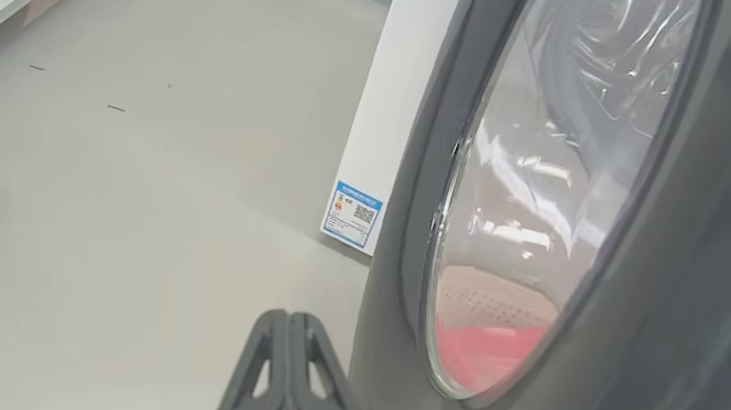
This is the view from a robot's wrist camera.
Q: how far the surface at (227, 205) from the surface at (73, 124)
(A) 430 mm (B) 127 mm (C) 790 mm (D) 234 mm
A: (D) 234 mm
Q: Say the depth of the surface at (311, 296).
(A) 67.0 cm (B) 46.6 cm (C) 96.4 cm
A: (A) 67.0 cm
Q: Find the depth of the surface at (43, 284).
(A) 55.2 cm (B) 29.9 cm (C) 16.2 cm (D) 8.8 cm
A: (A) 55.2 cm
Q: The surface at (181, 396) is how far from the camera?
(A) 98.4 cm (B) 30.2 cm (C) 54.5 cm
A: (C) 54.5 cm
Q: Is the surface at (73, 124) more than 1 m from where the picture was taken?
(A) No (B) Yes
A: (A) No
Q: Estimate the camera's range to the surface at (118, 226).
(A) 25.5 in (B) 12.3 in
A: (A) 25.5 in
